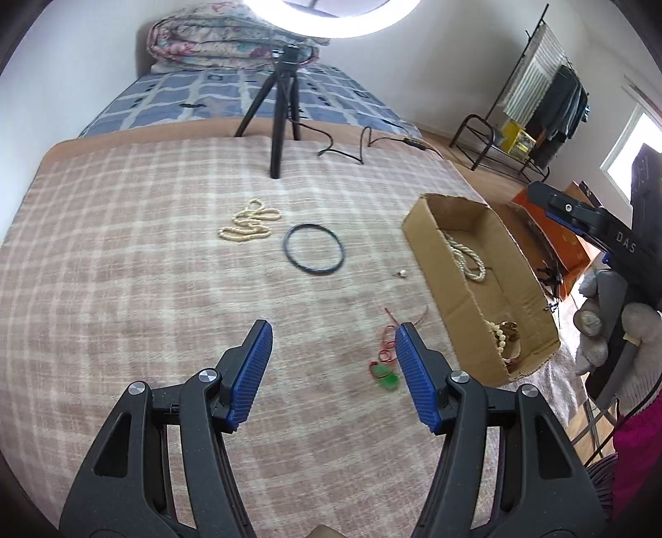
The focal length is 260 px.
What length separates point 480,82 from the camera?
1.50m

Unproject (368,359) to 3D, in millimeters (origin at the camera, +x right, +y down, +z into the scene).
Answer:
(34, 94, 226)

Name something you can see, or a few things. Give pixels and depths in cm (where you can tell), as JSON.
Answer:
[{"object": "green pendant", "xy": [387, 364], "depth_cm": 22.8}, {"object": "twisted pearl necklace", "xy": [468, 259]}, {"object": "shallow cardboard box", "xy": [451, 290], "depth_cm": 26.2}, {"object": "small pearl strand", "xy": [250, 224]}, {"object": "black tripod", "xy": [281, 112], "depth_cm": 31.7}, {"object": "loose pearl", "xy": [401, 273], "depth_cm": 30.0}]

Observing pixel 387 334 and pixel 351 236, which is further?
pixel 351 236

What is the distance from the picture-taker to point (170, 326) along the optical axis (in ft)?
0.61

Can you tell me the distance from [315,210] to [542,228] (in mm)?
1697

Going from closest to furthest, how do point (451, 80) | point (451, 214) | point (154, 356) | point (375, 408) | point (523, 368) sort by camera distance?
point (154, 356) → point (375, 408) → point (523, 368) → point (451, 214) → point (451, 80)

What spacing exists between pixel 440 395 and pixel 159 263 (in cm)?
26.1

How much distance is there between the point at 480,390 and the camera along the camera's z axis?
64 mm

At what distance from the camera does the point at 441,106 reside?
5.531 ft

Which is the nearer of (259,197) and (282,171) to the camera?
(259,197)

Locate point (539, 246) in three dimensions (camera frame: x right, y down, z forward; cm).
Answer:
(140.6, -9.6, 130.3)

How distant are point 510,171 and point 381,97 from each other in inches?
68.11

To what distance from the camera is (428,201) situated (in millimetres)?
328

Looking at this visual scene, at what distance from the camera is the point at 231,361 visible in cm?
8.1

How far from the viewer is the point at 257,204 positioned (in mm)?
309

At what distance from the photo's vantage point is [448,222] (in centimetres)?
37.4

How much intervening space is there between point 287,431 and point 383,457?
8.8cm
